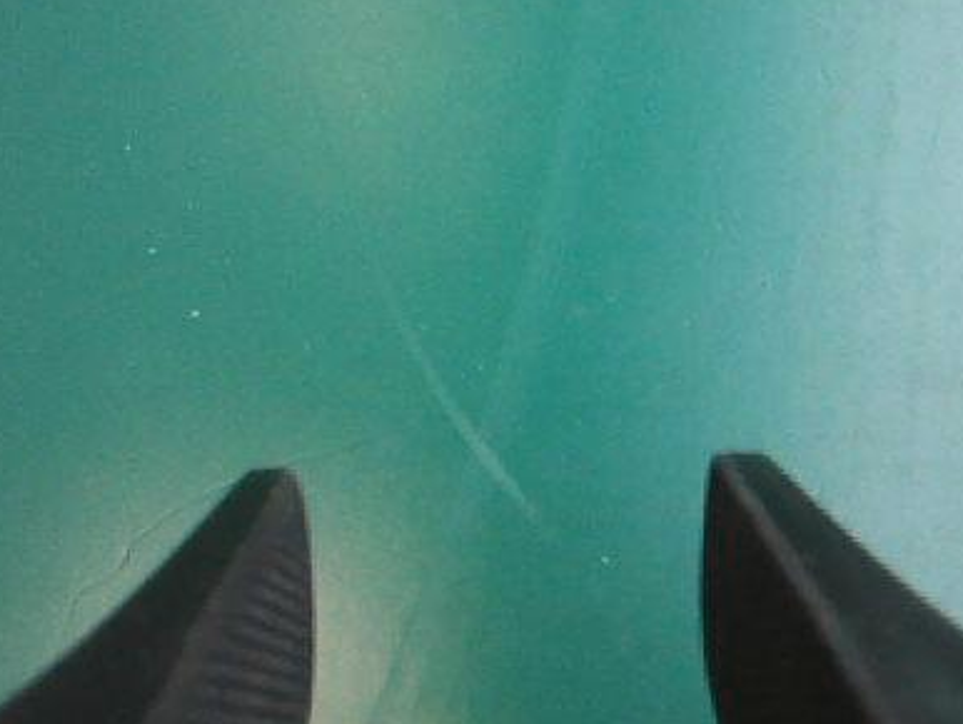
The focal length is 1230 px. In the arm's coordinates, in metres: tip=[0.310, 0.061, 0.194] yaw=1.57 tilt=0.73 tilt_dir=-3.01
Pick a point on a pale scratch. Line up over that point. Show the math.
Pale scratch: at (460, 418)
Going straight down, the gripper lands at: (584, 618)
Error right in the image ≈ -0.024 m
Error up in the image ≈ 0.041 m
Image right, in the arm's axes = (cos(yaw), sin(yaw)) = (cos(1.57), sin(1.57)) = (0.001, 1.000)
Image up, in the arm's axes = (-sin(yaw), cos(yaw)) = (-1.000, 0.001)
Move = error right · image right + error up · image up = -0.024 · (0.001, 1.000) + 0.041 · (-1.000, 0.001) = (-0.041, -0.024) m
New position = tip + move = (0.310, 0.061) + (-0.041, -0.024) = (0.269, 0.037) m
Length of the move = √((-0.041)² + (-0.024)²) = 0.048 m
Lined up before moving (within 0.02 m)? 0.048 ≥ 0.02, so no
